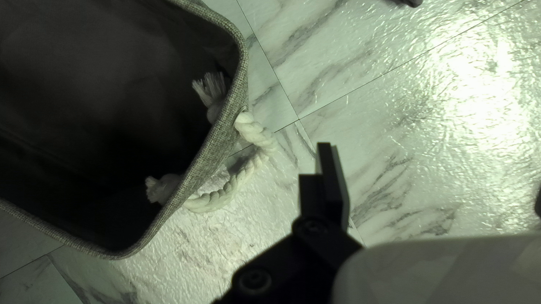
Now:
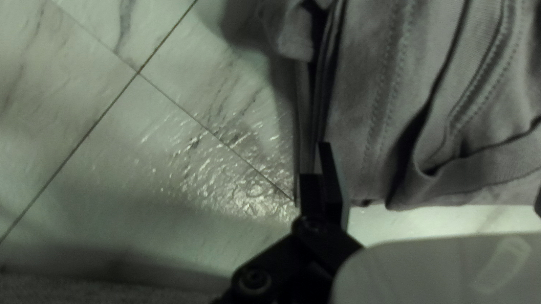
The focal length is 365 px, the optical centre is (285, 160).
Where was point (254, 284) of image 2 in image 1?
on the gripper
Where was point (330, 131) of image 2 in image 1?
out of view
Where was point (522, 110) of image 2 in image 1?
out of view
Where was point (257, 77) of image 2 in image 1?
out of view
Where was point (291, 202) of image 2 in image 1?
out of view
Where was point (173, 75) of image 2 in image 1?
out of view
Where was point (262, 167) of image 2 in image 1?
out of view
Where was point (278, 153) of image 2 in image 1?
out of view
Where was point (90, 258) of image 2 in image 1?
out of view
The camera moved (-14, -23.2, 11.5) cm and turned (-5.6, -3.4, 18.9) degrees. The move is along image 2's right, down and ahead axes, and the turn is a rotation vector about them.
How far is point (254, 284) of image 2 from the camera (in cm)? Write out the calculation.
Same point in image 1: it moves with the camera, so can't triangulate
Depth by eye ≈ 9.0 cm
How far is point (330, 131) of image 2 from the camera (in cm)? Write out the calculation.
Same point in image 1: out of view, so can't triangulate
Depth by eye ≈ 16.1 cm
